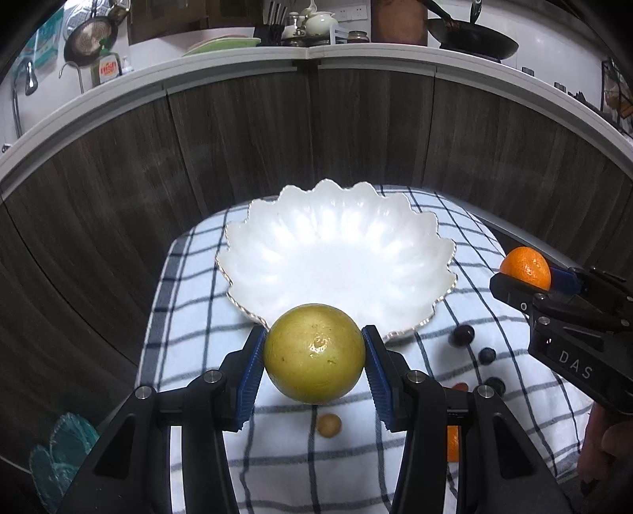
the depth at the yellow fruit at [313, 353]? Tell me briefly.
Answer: Estimated at 0.087 meters.
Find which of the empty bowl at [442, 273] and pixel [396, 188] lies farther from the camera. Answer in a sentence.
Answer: I'd go with pixel [396, 188].
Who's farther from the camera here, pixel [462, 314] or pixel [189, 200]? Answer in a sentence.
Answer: It would be pixel [189, 200].
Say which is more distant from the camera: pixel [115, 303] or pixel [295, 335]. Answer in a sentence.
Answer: That's pixel [115, 303].
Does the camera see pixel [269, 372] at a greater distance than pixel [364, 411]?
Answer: no
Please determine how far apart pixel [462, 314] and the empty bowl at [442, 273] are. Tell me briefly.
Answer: 0.068 meters or so.
